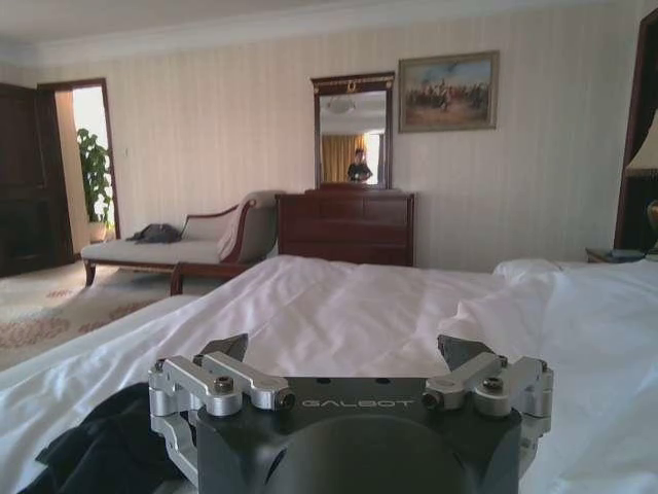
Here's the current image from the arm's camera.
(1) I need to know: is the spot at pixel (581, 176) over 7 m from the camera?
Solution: No
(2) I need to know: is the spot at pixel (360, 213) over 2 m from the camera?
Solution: Yes
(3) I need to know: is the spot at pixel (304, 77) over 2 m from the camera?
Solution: Yes
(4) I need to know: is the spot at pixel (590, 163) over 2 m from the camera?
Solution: Yes
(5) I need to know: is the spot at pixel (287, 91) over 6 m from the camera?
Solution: No
